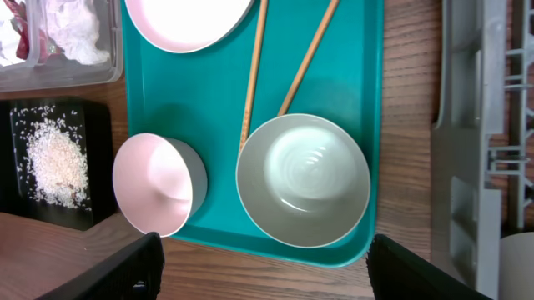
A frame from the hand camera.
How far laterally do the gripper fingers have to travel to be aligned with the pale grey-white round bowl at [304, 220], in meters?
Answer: right by 0.039 m
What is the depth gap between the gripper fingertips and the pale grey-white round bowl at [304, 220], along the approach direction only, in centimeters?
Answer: around 14.6 cm
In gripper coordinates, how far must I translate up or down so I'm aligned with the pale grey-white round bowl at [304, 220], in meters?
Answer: down by 0.107 m
